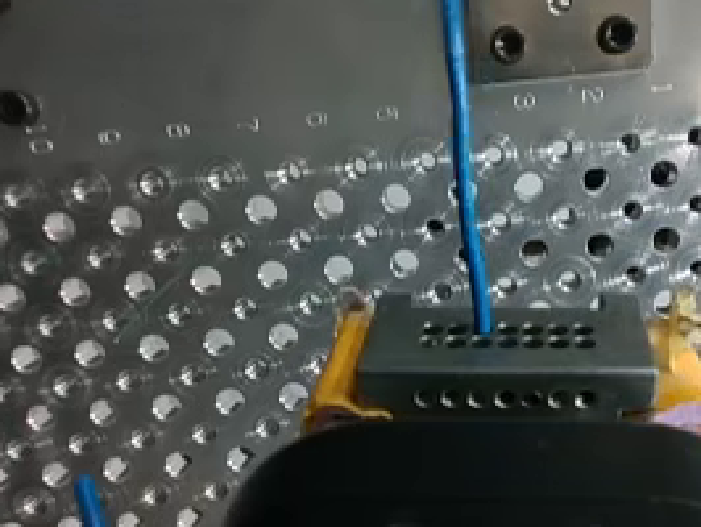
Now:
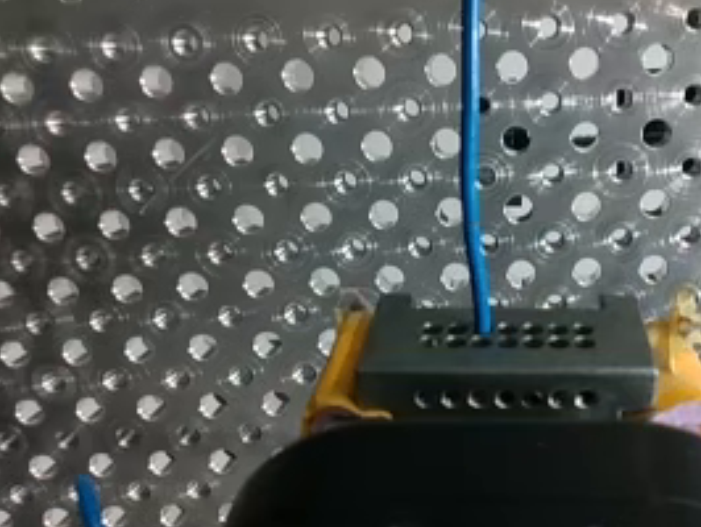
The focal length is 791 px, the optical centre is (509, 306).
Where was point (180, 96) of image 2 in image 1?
[149, 232]
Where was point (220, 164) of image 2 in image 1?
[189, 293]
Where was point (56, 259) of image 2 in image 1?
[34, 389]
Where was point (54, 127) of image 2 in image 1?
[29, 267]
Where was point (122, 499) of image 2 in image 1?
out of view
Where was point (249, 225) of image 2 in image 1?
[219, 347]
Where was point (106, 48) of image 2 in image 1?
[77, 192]
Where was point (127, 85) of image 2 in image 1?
[98, 225]
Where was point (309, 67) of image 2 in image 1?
[272, 201]
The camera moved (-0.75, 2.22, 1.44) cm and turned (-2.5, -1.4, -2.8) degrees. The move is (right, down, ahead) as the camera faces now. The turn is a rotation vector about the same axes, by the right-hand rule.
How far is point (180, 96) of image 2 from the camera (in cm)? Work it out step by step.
Match in image 1: (149, 232)
Lens distortion: small
With the camera's turn undone = (149, 232) rotated by (2.5, 1.4, 2.8) degrees = (175, 181)
Shift in y = 181 - 96 = 85 px
Pixels from centre = 181 - 306 = -125 px
Depth = (focal length * move down - pixels from centre * move ahead) / shift = (791 * 2.22 - (-125) * 1.44) / 85 = (1756.02 - (-180)) / 85 = 1936.02 / 85 = 22.8 cm
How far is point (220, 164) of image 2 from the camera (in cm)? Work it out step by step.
Match in image 1: (189, 293)
Lens distortion: small
With the camera's turn undone = (189, 293) rotated by (2.5, 1.4, 2.8) degrees = (212, 244)
Shift in y = 244 - 164 = 80 px
Pixels from centre = 244 - 306 = -62 px
Depth = (focal length * move down - pixels from centre * move ahead) / shift = (791 * 2.22 - (-62) * 1.44) / 80 = (1756.02 - (-89.28)) / 80 = 1845.3 / 80 = 23.1 cm
